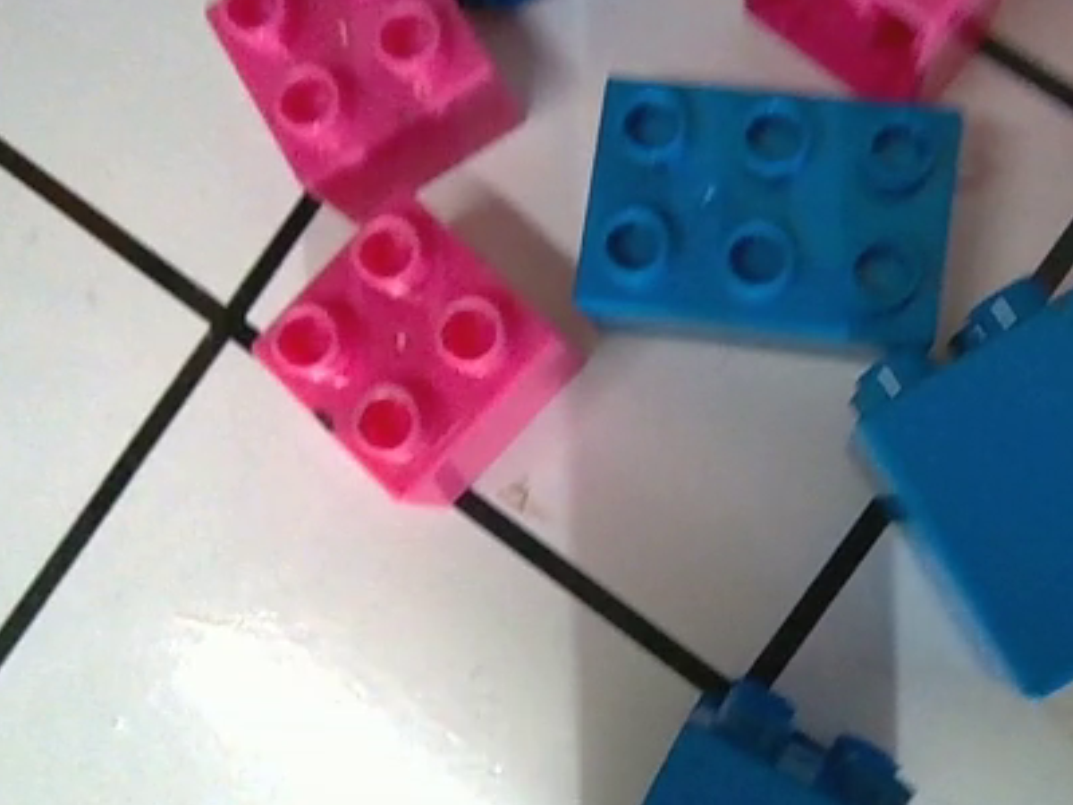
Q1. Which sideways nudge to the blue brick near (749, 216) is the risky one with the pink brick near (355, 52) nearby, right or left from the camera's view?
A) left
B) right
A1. A

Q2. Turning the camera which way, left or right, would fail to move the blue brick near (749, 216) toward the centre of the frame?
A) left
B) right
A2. A

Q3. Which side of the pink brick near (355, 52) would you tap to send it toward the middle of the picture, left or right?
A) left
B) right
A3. A

